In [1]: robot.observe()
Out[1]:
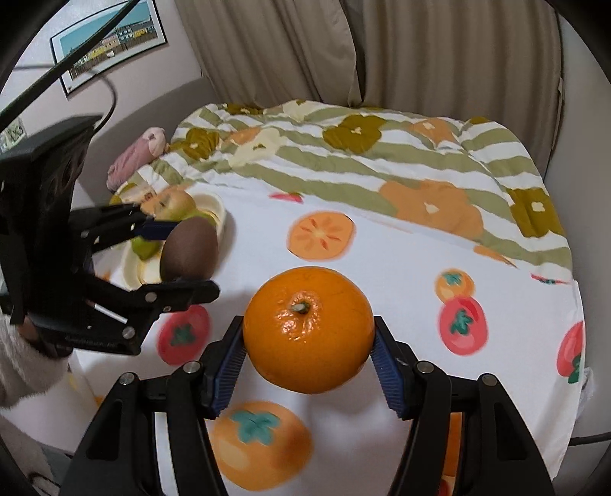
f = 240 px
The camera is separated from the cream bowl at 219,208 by 31.1cm.
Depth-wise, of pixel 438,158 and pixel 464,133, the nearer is pixel 438,158.
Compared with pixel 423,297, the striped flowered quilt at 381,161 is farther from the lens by 44.3cm.
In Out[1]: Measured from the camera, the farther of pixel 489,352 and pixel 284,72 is pixel 284,72.
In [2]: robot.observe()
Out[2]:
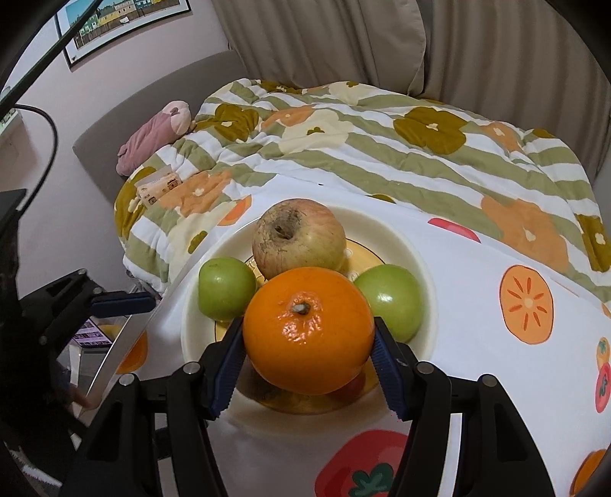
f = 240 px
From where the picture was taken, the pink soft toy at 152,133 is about 67.3cm away.
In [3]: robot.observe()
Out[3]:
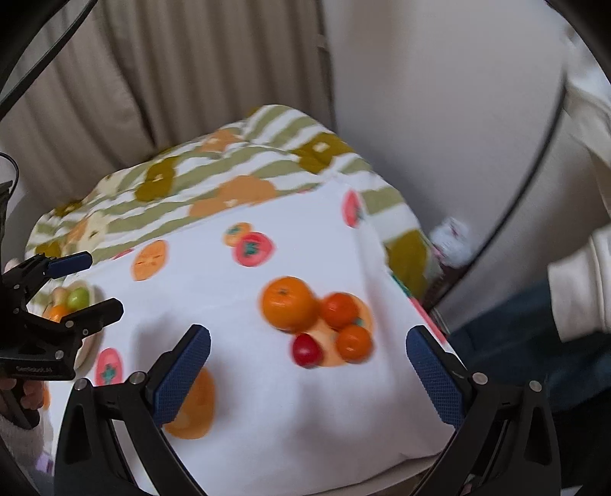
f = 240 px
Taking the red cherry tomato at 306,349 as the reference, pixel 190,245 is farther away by 13.2cm.
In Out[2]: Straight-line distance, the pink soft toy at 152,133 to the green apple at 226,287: 91.2cm.
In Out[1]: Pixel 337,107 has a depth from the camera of 89.2cm.
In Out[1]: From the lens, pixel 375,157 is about 67.0cm away.
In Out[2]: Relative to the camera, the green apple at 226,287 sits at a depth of 16.2cm.
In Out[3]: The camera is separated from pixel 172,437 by 17.6cm.
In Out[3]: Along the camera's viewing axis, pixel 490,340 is 26.5cm out.
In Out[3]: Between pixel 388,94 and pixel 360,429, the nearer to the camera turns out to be pixel 360,429.
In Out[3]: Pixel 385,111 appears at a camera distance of 74.5cm.
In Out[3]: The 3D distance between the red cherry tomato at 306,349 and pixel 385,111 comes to 91.3cm.
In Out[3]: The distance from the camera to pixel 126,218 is 71.0cm.
